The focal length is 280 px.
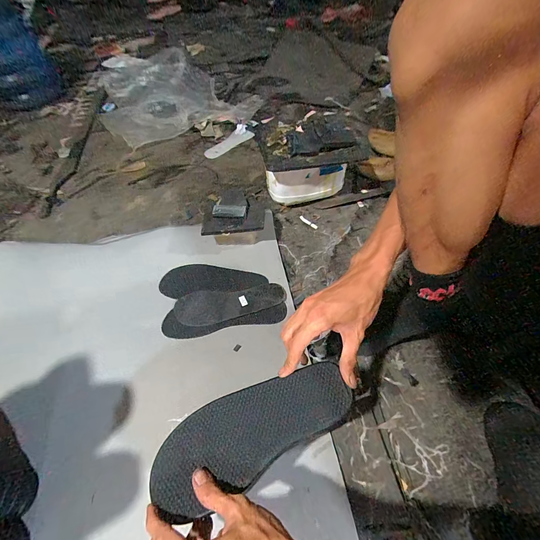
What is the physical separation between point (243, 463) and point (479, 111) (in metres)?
0.395

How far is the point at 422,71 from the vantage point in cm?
17.8

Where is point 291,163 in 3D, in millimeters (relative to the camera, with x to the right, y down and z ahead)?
(47, -235, 622)

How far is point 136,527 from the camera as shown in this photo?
41.3 centimetres

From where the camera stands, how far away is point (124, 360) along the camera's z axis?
0.538m

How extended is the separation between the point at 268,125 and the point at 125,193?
1.678ft

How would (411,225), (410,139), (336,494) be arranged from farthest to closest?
(336,494), (411,225), (410,139)

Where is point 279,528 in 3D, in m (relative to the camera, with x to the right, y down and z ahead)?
(0.009, 0.234, 0.257)

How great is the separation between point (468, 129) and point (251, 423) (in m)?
0.364

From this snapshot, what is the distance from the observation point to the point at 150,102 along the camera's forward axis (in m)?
0.949

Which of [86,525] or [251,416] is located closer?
[251,416]

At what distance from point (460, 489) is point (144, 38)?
1565 mm

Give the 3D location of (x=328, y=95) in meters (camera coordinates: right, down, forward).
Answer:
(0.206, -0.616, 1.001)

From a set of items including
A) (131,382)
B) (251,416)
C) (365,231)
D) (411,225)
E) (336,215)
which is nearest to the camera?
(411,225)

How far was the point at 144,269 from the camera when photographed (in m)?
0.659

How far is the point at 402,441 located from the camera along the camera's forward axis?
441mm

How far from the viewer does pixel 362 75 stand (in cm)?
105.9

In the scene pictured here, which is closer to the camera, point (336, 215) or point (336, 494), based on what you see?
point (336, 494)

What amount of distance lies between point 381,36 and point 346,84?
232 mm

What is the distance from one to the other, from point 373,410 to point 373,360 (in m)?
0.085

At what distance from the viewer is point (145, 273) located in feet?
2.153

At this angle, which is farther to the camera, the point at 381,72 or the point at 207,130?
the point at 381,72

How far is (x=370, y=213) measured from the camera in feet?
2.223
